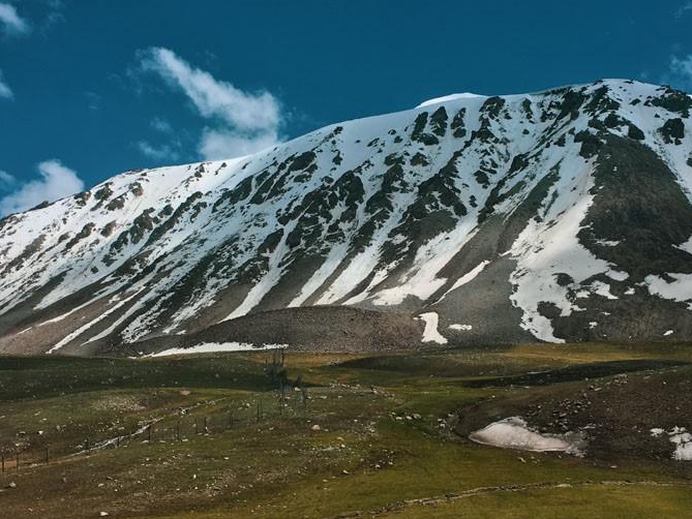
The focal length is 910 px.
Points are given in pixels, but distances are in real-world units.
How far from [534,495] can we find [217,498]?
76.2 ft

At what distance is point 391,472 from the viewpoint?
74276 mm

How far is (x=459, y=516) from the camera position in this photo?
58.1 metres

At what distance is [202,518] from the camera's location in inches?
2416

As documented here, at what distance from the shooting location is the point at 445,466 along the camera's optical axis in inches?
3027

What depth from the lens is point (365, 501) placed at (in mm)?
64332

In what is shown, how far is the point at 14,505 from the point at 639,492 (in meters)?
45.8

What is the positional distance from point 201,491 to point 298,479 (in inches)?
311

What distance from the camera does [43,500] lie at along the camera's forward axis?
6725cm

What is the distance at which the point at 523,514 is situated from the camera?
5865 centimetres

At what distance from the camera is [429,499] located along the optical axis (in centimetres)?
6452

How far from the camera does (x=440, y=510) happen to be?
197ft

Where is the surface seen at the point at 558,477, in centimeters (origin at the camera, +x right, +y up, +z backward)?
(1762, -1819, -7411)

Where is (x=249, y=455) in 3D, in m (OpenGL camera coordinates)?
(-8.09, -16.73, -77.05)

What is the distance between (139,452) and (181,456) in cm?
424

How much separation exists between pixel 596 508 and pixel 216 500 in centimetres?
2715

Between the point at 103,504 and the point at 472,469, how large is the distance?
29888 millimetres

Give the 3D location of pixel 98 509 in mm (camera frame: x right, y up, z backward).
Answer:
(-17426, -17796, -64802)
